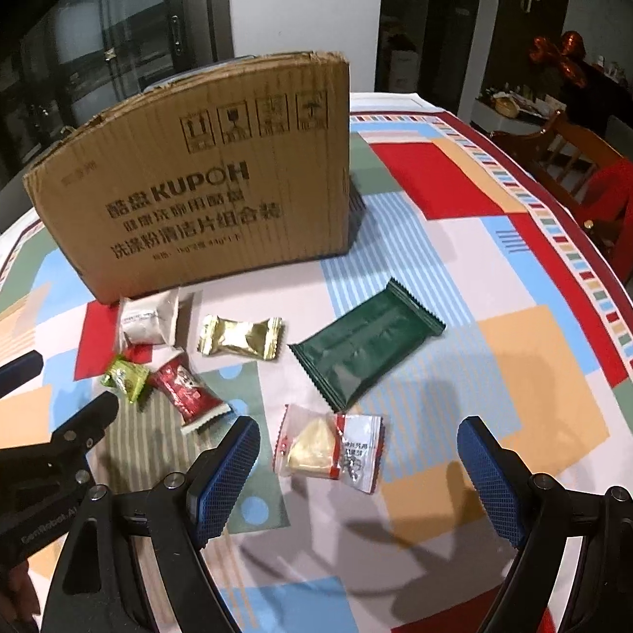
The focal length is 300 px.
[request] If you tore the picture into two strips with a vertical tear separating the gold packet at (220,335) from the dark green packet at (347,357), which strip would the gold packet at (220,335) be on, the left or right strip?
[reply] Left.
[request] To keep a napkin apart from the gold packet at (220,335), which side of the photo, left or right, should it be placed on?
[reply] Right.
